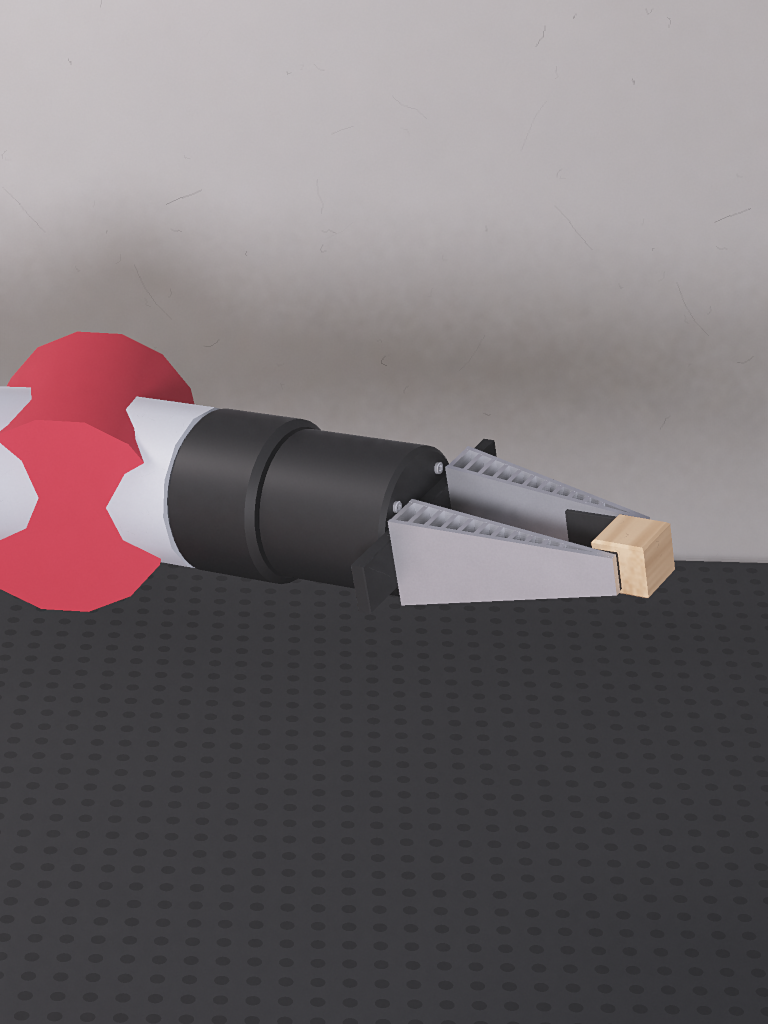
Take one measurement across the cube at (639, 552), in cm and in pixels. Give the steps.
True size ≈ 3.0 cm
Endpoints: (610, 523), (665, 578)
Size in the image = √((665 − 610)² + (578 − 523)²) = 78 px
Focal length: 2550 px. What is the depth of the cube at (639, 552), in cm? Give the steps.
Distance from the camera = focal length × true size ÷ size in the image = 2550 × 3.0 ÷ 78 = 98.1 cm
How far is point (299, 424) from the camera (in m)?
1.07
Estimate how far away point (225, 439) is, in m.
1.06
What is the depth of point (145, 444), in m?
1.08
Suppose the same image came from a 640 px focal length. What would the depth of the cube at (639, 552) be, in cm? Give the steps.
Distance from the camera = focal length × true size ÷ size in the image = 640 × 3.0 ÷ 78 = 24.6 cm
